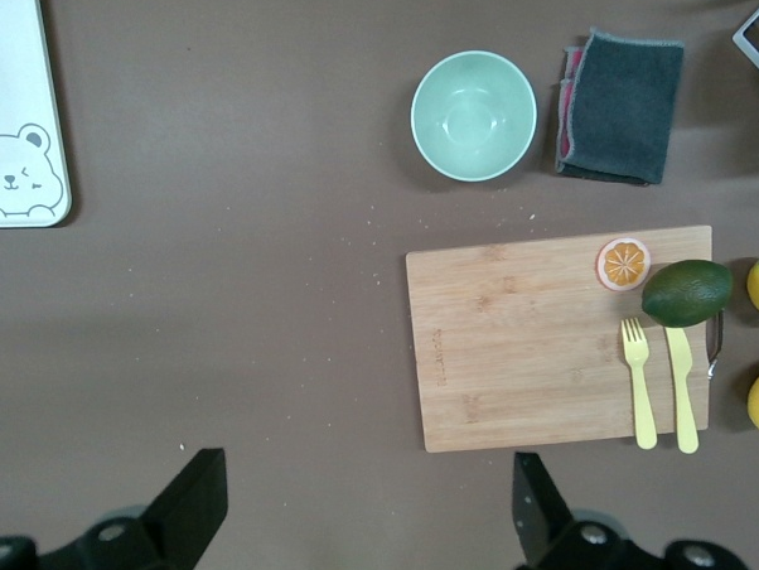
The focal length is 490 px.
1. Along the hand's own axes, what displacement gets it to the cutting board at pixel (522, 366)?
right: 14.5 cm, down: 7.6 cm, forward: 38.0 cm
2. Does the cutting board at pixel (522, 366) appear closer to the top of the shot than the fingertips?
yes
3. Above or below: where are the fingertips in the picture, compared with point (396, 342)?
below
